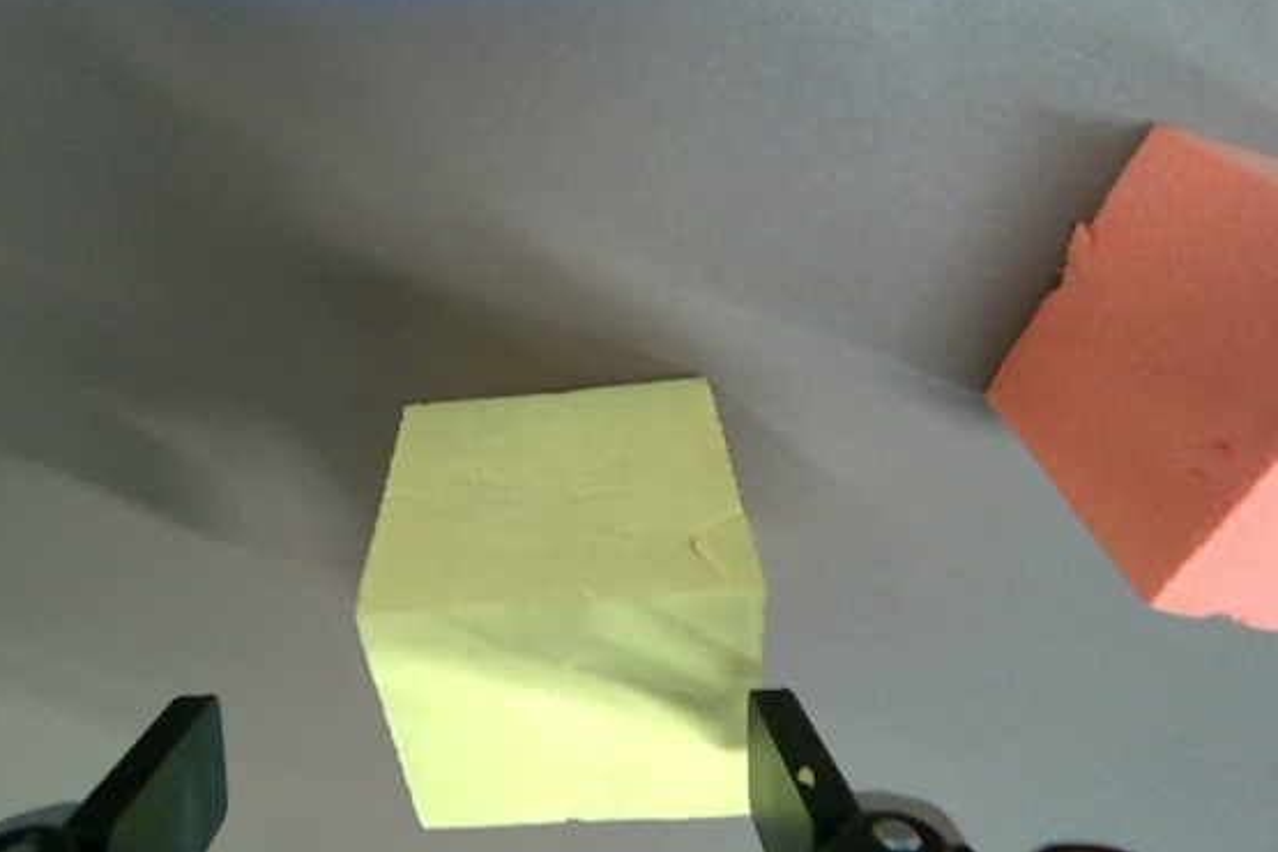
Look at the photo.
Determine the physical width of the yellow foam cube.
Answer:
It measures about 6.0 cm.
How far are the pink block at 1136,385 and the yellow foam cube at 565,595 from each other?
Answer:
Around 9.3 cm.
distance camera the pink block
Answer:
The depth is 13.5 cm.
